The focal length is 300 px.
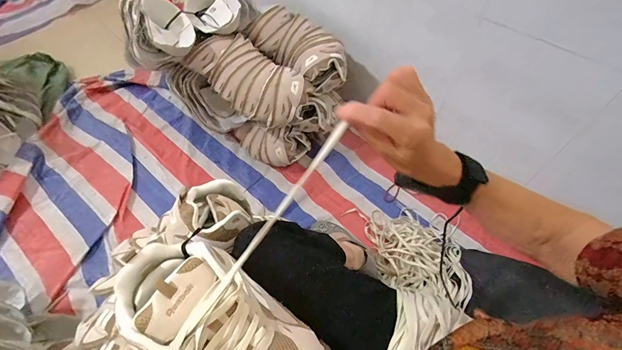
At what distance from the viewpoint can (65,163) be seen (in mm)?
963

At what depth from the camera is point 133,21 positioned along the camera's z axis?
0.782m

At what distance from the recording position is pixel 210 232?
444 millimetres

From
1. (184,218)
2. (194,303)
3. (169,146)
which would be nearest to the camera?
(194,303)

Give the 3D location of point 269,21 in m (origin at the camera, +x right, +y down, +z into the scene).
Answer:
(-0.126, -0.463, 0.894)

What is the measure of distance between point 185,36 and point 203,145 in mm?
356

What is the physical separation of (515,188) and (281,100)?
1.833ft

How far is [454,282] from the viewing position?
0.721 m

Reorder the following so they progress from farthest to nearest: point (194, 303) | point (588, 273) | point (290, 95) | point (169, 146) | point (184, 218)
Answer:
point (169, 146)
point (290, 95)
point (184, 218)
point (194, 303)
point (588, 273)

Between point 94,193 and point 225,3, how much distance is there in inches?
27.84

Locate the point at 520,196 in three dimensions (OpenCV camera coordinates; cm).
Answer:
(22.6, 2.3, 32.0)

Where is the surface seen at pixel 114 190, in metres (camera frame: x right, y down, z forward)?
(-0.604, 0.048, 0.913)

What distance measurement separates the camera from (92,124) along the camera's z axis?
1072 millimetres

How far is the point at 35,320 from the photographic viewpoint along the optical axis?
2.110ft

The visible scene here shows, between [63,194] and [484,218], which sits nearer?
[484,218]

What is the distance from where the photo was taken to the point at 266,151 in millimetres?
901

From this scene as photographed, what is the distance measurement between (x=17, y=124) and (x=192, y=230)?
998 millimetres

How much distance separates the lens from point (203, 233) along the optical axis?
0.439 metres

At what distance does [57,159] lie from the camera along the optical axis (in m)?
0.962

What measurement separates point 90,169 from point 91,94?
1.188ft

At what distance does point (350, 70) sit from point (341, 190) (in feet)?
1.360

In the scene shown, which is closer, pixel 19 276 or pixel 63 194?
pixel 19 276
